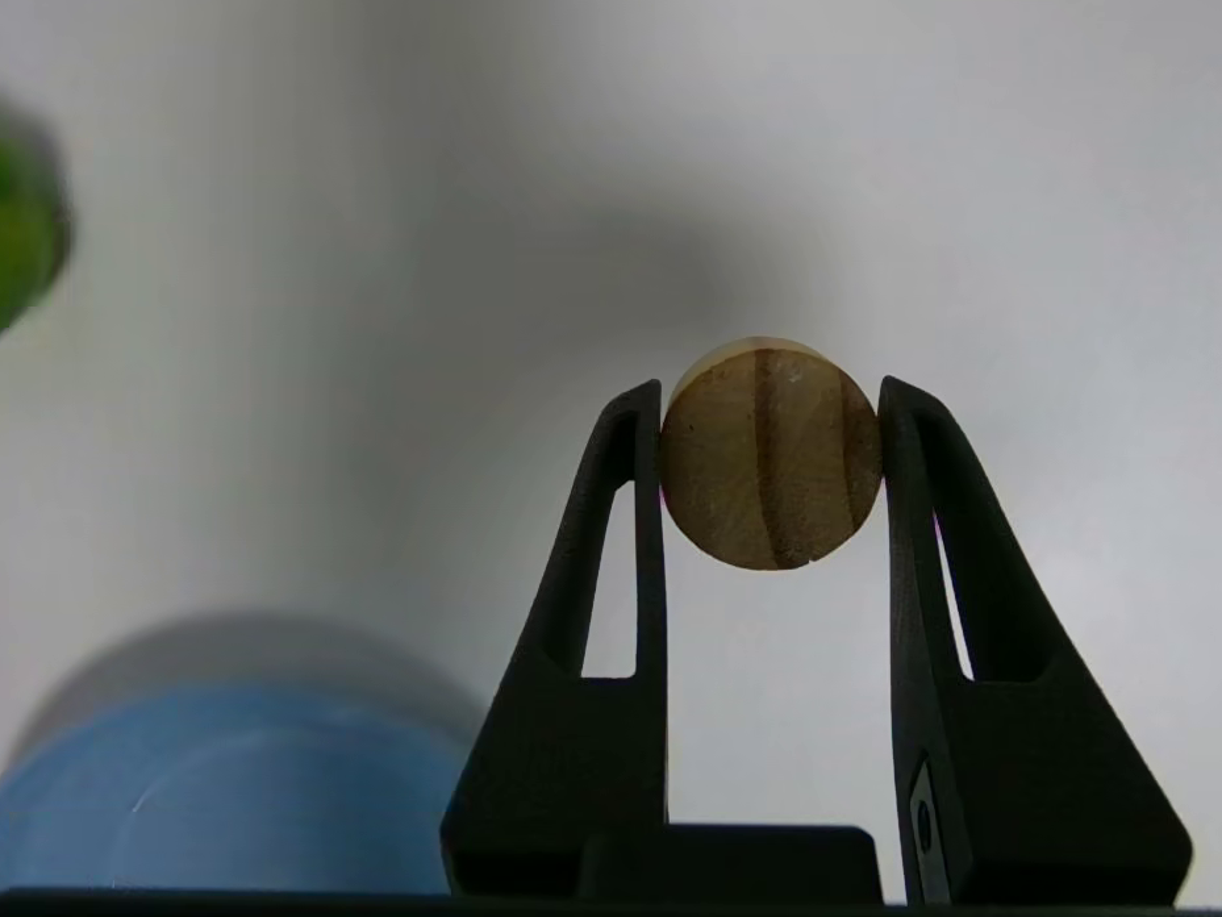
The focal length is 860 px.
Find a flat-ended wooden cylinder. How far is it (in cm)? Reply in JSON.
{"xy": [770, 454], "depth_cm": 12.3}
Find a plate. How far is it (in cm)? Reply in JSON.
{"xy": [224, 787], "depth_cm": 25.4}
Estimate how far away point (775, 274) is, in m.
0.228
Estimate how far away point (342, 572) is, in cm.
25.0
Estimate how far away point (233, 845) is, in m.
0.259
